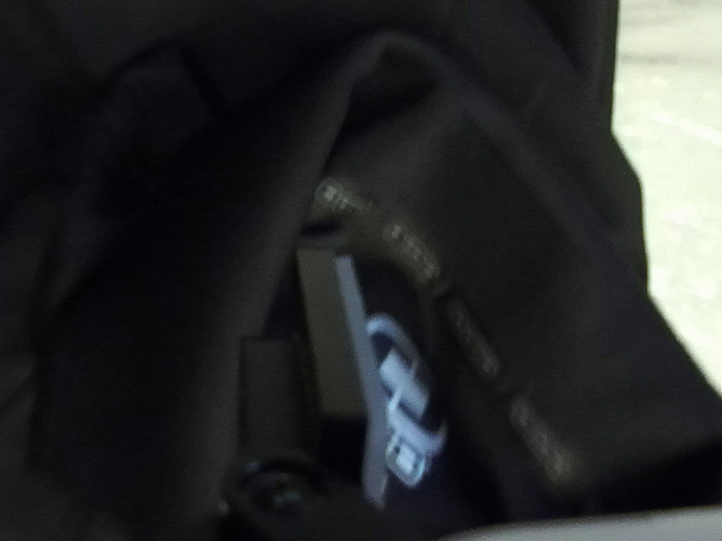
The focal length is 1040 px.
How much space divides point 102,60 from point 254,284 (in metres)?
0.087

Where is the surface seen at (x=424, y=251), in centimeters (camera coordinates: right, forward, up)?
(1.6, 27.3, 0.5)

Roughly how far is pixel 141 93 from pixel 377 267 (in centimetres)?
8.0

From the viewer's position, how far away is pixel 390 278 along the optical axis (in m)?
0.272

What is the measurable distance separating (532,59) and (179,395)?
0.137m

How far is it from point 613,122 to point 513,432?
10.9cm

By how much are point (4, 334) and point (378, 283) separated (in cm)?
9.7

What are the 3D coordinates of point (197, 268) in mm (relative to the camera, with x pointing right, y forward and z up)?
(-39, 246, 0)

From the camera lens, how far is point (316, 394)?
11.1 centimetres

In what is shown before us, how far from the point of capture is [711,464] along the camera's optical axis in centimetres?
27.6

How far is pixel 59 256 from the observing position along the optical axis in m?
0.263

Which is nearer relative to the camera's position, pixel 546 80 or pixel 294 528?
pixel 294 528

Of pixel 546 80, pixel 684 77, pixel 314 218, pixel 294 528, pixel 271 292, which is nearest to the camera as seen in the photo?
pixel 294 528

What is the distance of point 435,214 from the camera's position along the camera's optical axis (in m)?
0.273

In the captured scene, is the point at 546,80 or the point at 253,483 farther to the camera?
the point at 546,80

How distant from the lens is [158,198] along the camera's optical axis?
0.268m

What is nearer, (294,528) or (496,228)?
(294,528)

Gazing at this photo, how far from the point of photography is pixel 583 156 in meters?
0.296

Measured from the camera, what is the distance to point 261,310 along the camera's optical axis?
0.239m

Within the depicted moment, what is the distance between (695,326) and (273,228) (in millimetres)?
158

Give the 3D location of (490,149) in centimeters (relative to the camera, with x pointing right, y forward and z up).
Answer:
(3.2, 27.3, 3.1)

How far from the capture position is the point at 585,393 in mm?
273

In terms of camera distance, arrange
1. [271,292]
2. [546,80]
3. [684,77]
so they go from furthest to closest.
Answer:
1. [684,77]
2. [546,80]
3. [271,292]
